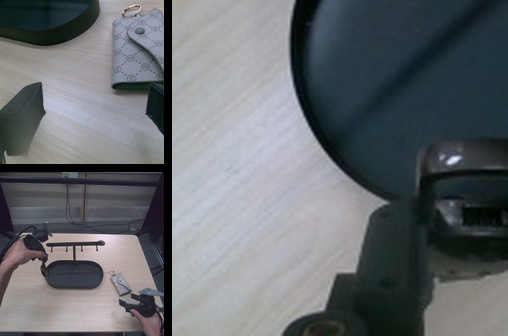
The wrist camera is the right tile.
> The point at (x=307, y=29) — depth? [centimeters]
~28.5 cm
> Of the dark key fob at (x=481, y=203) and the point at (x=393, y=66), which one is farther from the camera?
The point at (x=393, y=66)
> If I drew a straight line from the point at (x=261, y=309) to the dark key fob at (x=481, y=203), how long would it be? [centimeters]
~22.2 cm
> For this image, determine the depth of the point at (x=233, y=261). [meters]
~0.297 m
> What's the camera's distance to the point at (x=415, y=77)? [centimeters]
~27.9 cm
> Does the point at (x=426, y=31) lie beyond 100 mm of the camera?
Yes
